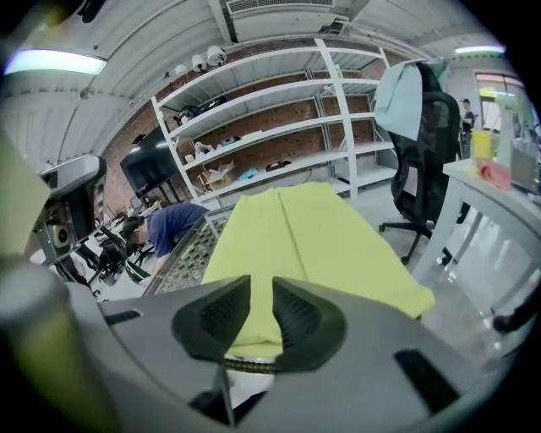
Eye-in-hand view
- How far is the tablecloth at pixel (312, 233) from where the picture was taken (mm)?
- That's 292 millimetres.
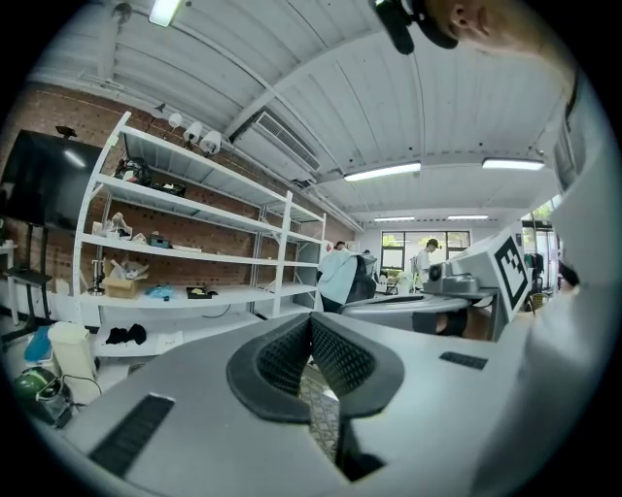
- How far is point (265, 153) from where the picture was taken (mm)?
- That's 1926 millimetres.
